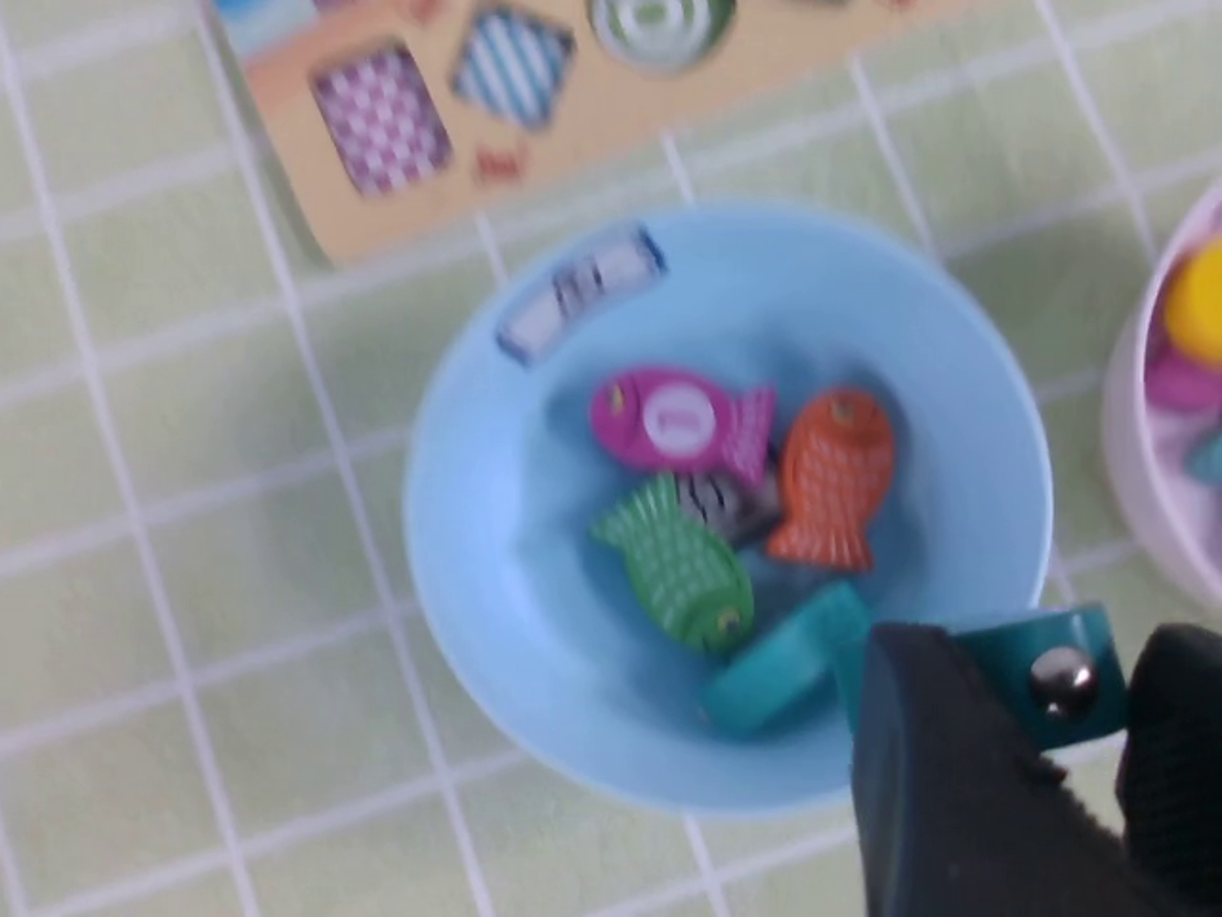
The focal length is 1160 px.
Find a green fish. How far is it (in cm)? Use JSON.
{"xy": [680, 568], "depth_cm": 24.1}
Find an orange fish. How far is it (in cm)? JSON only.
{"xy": [833, 478], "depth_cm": 24.4}
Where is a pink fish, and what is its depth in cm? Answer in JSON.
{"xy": [680, 421], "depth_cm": 24.7}
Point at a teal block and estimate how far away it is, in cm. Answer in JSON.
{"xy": [785, 660], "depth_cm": 23.1}
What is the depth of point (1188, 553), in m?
0.221
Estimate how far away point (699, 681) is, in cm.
24.6
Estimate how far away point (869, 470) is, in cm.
24.4
